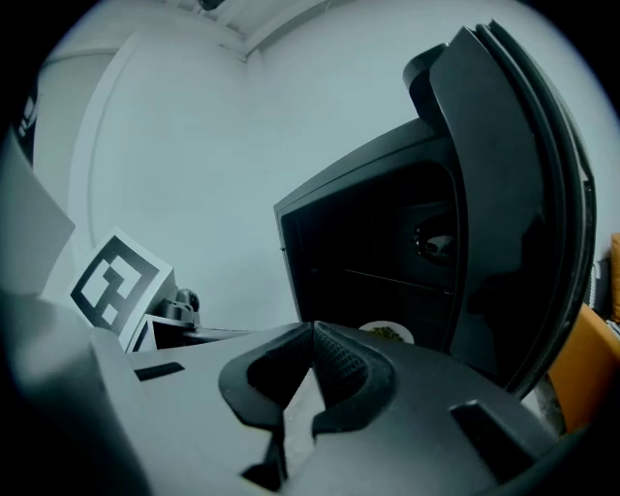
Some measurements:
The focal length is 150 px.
Operator: Quick sanity check: pixel (211, 322) more than 120 centimeters out from the camera? (yes/no)
Robot: No
Operator: What's farther from the viewpoint: pixel (268, 245) or pixel (338, 170)?
Robot: Pixel (268, 245)
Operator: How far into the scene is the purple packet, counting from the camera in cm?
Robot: No purple packet visible
